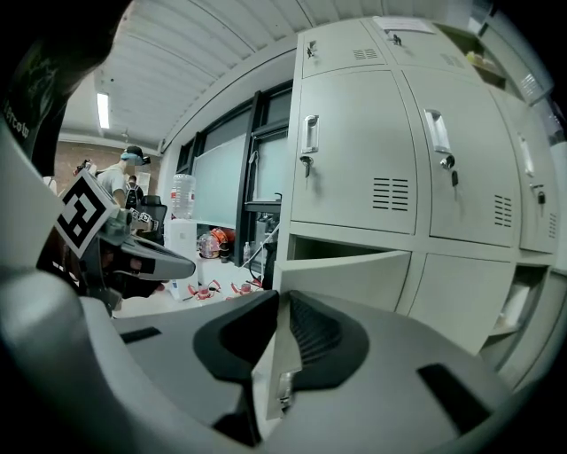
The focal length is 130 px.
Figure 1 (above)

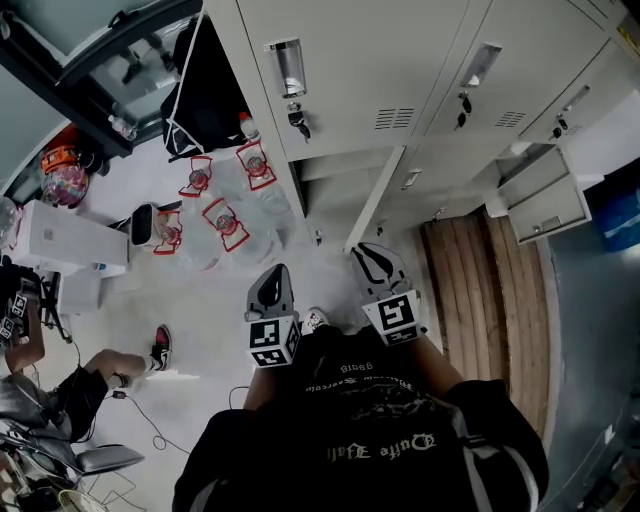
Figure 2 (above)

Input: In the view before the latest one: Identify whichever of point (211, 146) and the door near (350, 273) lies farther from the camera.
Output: point (211, 146)
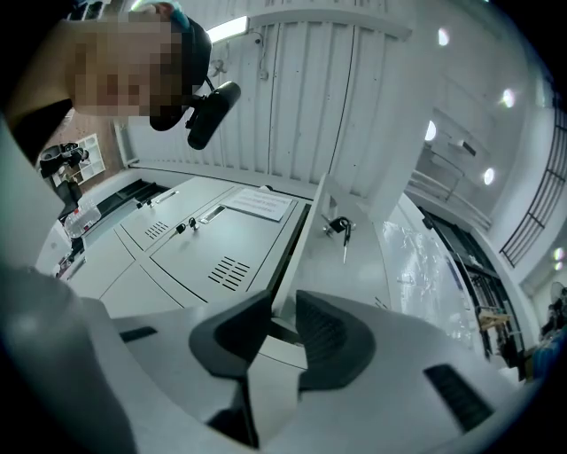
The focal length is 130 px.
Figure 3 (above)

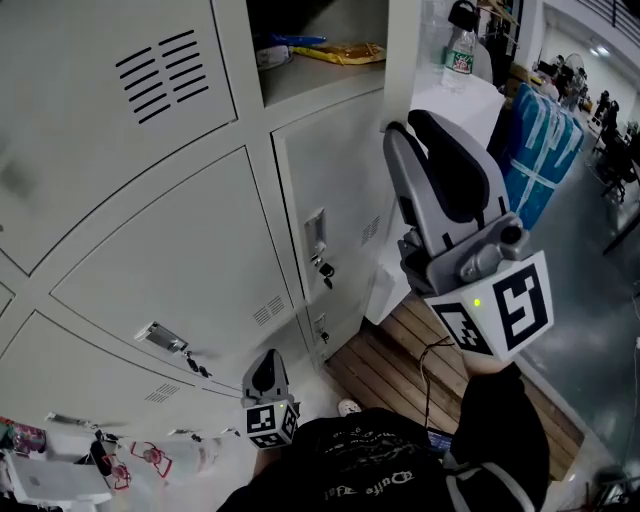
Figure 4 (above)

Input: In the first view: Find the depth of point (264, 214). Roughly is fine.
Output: 1.4 m
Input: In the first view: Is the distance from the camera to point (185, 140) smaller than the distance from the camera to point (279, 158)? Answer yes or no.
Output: no
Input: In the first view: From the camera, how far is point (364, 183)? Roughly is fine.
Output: 0.2 m
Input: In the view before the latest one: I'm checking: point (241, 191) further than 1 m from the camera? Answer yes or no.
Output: no
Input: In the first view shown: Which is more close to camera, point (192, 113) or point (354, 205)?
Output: point (354, 205)
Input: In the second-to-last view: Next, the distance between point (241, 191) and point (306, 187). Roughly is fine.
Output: 1.1 m
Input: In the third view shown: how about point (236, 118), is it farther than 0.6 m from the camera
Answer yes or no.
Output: yes
